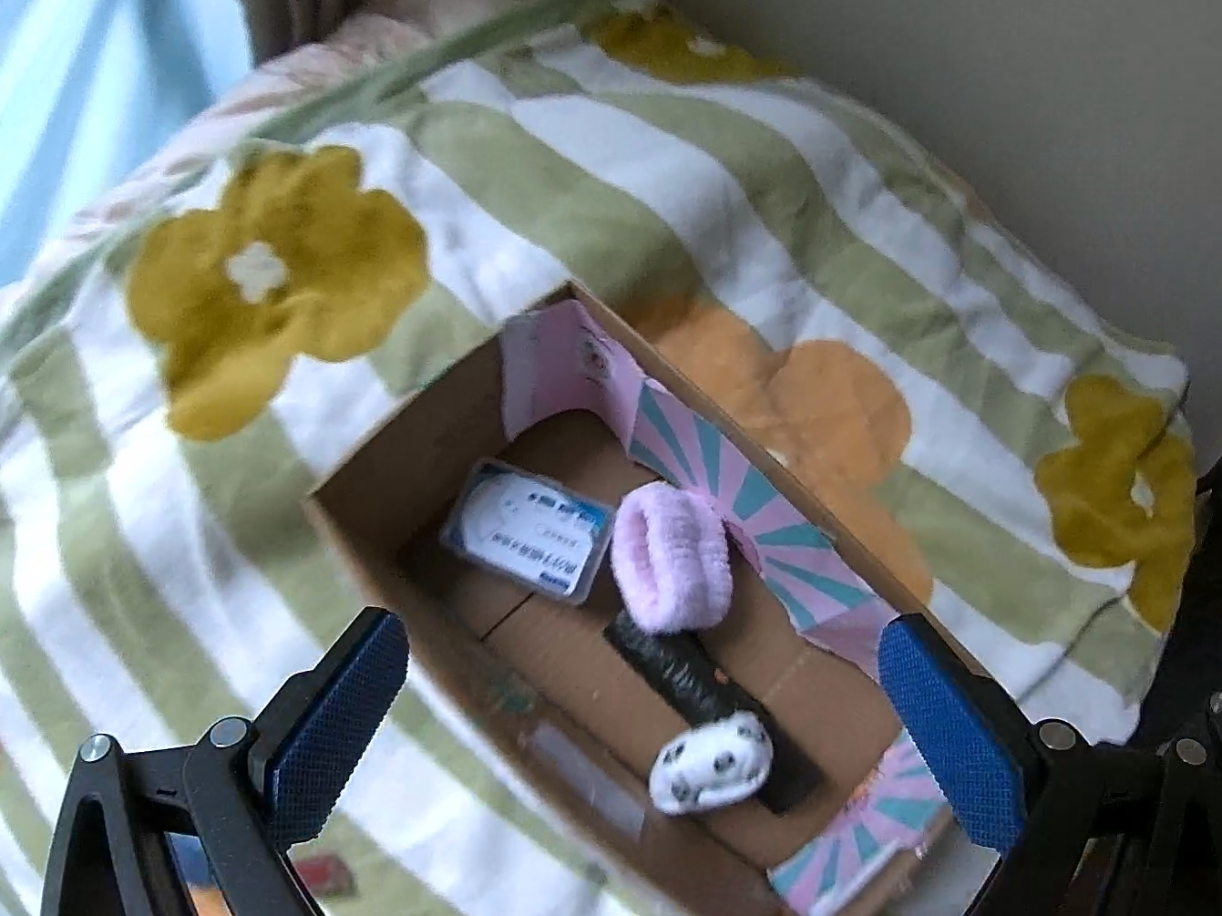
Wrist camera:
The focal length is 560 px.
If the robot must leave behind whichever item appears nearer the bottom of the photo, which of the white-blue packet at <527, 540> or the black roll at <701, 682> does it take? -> the white-blue packet
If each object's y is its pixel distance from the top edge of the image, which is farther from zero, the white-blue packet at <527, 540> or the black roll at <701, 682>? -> the black roll
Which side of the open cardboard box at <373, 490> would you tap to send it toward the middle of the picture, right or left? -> left
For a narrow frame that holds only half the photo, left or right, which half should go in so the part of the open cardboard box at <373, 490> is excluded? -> right
